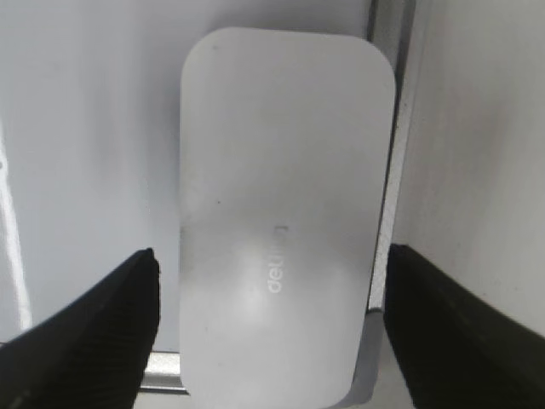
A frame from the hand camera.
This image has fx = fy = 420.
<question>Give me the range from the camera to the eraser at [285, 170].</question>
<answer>12.4 centimetres</answer>
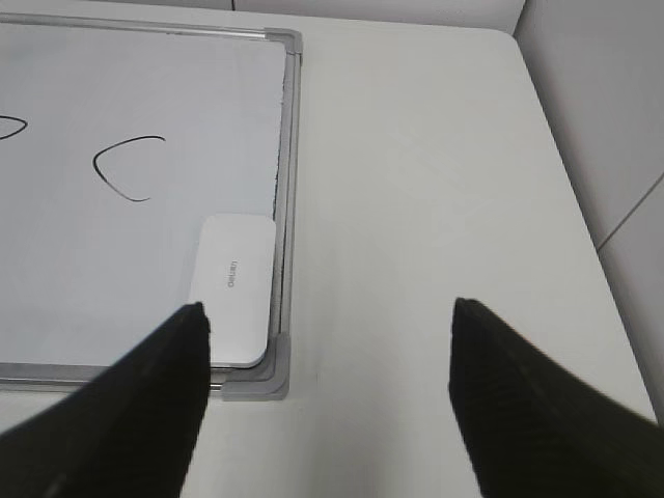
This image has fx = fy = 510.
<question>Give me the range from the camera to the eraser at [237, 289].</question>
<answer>39.0 centimetres</answer>
